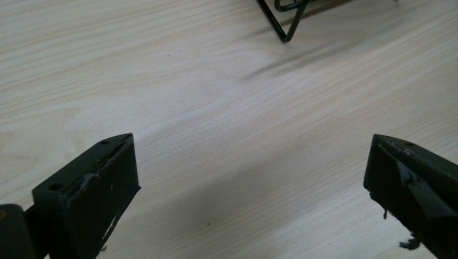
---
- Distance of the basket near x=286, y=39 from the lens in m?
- Close to 0.168 m.
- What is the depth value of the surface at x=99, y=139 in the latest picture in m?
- That's 0.141 m.
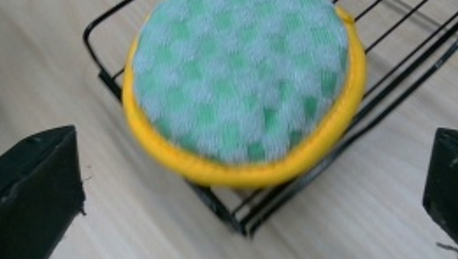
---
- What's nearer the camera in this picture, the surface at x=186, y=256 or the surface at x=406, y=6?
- The surface at x=186, y=256, by the look of it.
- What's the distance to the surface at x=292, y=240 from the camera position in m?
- 0.198 m from the camera.
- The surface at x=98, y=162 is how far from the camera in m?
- Around 0.233 m.
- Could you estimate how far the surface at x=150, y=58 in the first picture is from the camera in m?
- It's about 0.160 m away.
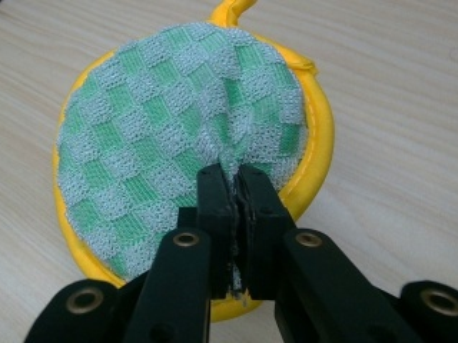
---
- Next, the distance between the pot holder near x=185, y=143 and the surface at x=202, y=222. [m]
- Best guess: 0.039 m.
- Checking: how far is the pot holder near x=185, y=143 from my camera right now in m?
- Maybe 0.109 m.
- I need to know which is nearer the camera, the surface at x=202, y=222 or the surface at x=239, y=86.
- Looks like the surface at x=202, y=222.
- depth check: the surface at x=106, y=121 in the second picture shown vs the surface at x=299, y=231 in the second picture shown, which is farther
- The surface at x=106, y=121 in the second picture shown is further.
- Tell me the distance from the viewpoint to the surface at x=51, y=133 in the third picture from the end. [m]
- Its depth is about 0.141 m.
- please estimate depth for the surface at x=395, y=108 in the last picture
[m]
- 0.206 m, roughly.
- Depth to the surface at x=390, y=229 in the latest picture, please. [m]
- 0.178 m from the camera.
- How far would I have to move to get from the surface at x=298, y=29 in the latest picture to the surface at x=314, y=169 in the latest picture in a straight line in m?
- roughly 0.151 m
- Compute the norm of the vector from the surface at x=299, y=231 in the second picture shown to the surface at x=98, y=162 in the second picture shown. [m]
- Around 0.126 m, point to point.
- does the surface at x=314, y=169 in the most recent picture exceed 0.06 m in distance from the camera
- Yep
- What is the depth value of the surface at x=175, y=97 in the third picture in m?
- It's 0.114 m away.
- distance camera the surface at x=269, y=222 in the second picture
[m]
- Around 0.203 m.
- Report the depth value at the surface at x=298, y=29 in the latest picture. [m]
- That's 0.234 m.
